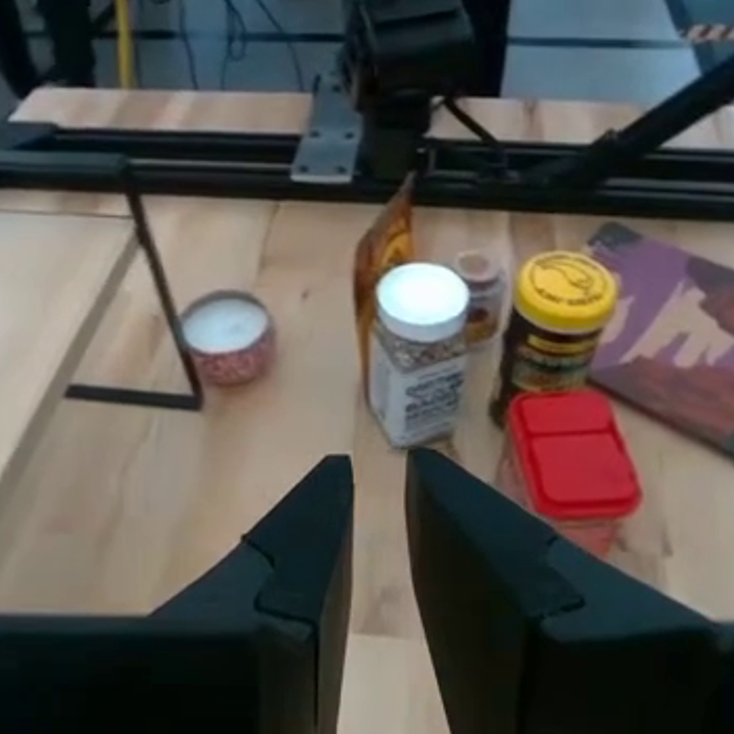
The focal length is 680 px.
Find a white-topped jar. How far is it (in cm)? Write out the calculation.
Position in the image: (419, 360)
Edges: (371, 352), (465, 359)
Span in the image = √((465 - 371)² + (359 - 352)²) = 94 px
Real span ≈ 4.9 cm
Depth = focal length · real span / span in the image = 680 · 4.9 / 94 = 35.4 cm
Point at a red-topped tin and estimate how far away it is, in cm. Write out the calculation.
Position in the image: (567, 465)
Edges: (509, 413), (638, 502)
Span in the image = √((638 - 509)² + (502 - 413)²) = 157 px
Real span ≈ 6.7 cm
Depth = focal length · real span / span in the image = 680 · 6.7 / 157 = 29.0 cm
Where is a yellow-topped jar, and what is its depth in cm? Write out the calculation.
Position in the image: (563, 283)
Edges: (507, 331), (595, 350)
Span in the image = √((595 - 507)² + (350 - 331)²) = 90 px
Real span ≈ 4.4 cm
Depth = focal length · real span / span in the image = 680 · 4.4 / 90 = 33.2 cm
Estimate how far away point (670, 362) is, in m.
0.427
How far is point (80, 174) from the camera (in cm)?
59.2
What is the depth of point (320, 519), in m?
0.079
